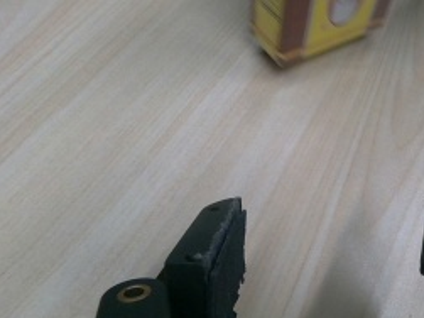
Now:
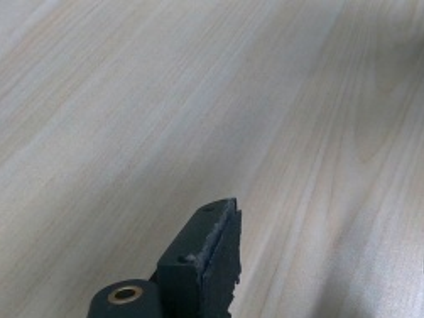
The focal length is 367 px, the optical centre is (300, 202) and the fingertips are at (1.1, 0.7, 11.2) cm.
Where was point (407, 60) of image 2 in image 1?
out of view
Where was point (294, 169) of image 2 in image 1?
[330, 152]
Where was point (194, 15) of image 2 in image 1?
out of view
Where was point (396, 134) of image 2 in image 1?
out of view
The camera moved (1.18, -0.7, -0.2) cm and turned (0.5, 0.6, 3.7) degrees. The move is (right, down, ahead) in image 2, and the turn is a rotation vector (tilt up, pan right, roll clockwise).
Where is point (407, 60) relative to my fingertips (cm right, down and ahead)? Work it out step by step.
Same point in image 1: out of view, so can't triangulate
Depth ≈ 19.3 cm
Right of the camera = (x - centre x) * depth / focal length = (407 - 300) * 19.3 / 367 = 5.6 cm
Down from the camera = (y - centre y) * depth / focal length = (60 - 202) * 19.3 / 367 = -7.5 cm
Offset = (right, down, depth) - fingertips = (5.6, -7.5, 19.3) - (1.1, 0.7, 11.2) = (4.5, -8.2, 8.1) cm
Is that point where the fingertips would close? no
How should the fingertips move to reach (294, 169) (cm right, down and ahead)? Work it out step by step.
Same point in image 1: (330, 152)
Lens distortion: small
Without the rotation = (330, 152) rotated by (-0.5, -0.6, -3.7) degrees = (323, 154)
Parallax in x = 323 - 294 = 29 px
Pixels from centre = 323 - 300 = 23 px
Depth = (focal length * move right - pixels from centre * move ahead) / parallax = (367 * 1.18 - 23 * (-0.2)) / 29 = (433.06 - (-4.6)) / 29 = 437.66 / 29 = 15.1 cm
Right of the camera = (x - centre x) * depth / focal length = (294 - 300) * 15.1 / 367 = -0.2 cm
Down from the camera = (y - centre y) * depth / focal length = (169 - 202) * 15.1 / 367 = -1.4 cm
Offset = (right, down, depth) - fingertips = (-0.2, -1.4, 15.1) - (1.1, 0.7, 11.2) = (-1.3, -2.1, 3.9) cm
Is that point where the fingertips would close? no
